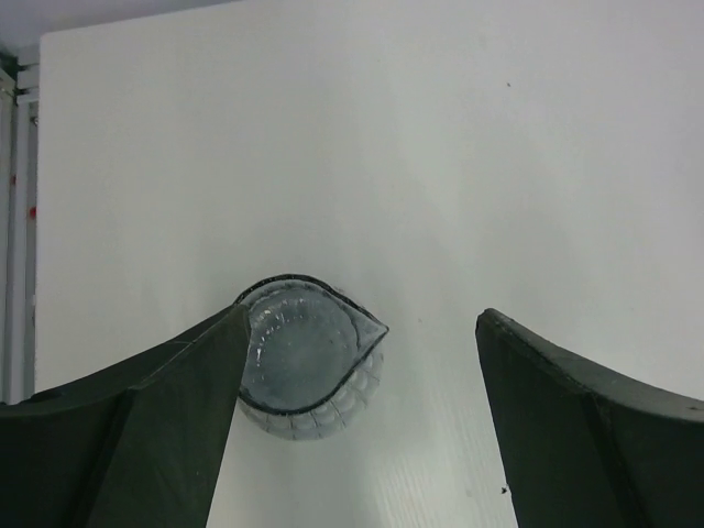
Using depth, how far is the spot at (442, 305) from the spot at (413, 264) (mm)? 39
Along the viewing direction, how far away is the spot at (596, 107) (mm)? 384
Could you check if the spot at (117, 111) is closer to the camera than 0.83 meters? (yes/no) Yes
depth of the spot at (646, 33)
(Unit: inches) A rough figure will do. 16
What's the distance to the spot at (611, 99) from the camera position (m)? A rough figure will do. 0.39
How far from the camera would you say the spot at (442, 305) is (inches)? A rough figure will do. 13
